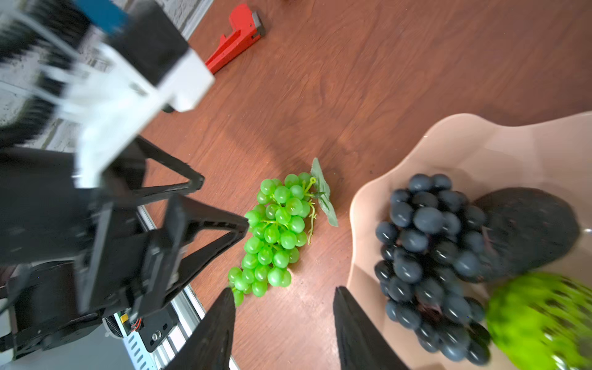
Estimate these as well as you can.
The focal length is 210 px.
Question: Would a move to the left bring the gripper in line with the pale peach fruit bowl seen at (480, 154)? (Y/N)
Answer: N

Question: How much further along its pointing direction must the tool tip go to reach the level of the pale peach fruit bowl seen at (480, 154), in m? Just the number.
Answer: 0.111

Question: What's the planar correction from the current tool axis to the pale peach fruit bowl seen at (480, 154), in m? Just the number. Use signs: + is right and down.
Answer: [0.166, -0.028]

